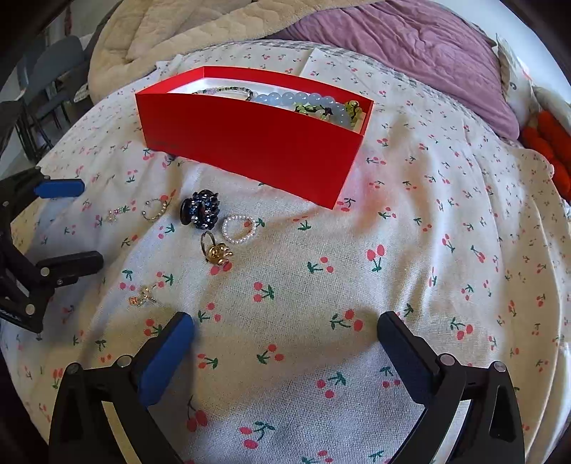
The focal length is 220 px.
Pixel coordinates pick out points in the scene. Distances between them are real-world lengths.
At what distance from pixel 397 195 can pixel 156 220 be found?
17.3 cm

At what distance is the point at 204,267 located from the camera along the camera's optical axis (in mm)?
116

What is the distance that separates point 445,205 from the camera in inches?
6.01

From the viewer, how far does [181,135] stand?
13.5cm

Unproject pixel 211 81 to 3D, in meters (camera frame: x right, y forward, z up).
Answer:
(-0.076, 0.164, 0.171)

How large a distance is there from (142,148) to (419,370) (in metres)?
0.25

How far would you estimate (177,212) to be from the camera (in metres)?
0.13

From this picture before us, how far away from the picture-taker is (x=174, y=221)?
0.12 m

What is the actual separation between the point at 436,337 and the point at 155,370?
0.453 ft

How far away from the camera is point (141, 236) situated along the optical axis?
12.0cm

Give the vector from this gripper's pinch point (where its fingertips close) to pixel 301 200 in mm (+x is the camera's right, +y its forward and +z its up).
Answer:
(8, 11, 70)

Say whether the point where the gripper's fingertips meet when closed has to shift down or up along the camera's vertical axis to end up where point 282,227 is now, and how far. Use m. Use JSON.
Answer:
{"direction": "up", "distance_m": 0.050}

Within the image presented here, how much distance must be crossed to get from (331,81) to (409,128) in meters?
0.15

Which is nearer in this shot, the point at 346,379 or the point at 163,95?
the point at 346,379

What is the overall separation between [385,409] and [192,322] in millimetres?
100

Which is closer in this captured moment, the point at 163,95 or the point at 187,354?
the point at 187,354

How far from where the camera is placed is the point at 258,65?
274mm

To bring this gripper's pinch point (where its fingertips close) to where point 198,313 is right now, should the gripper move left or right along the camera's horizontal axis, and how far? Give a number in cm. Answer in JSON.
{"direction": "left", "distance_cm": 4.5}

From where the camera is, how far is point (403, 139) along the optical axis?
0.625ft

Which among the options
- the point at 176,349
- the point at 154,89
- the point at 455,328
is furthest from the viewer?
the point at 154,89

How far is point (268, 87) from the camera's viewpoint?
0.16 metres

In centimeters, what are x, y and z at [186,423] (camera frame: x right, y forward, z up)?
(-4.3, 6.6, -7.5)

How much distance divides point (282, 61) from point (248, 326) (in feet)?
1.29

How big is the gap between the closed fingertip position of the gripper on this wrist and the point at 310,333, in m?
0.03

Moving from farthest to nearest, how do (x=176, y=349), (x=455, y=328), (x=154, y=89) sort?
(x=154, y=89) → (x=455, y=328) → (x=176, y=349)

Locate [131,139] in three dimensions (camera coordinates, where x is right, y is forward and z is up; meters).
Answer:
(-0.162, 0.166, 0.117)
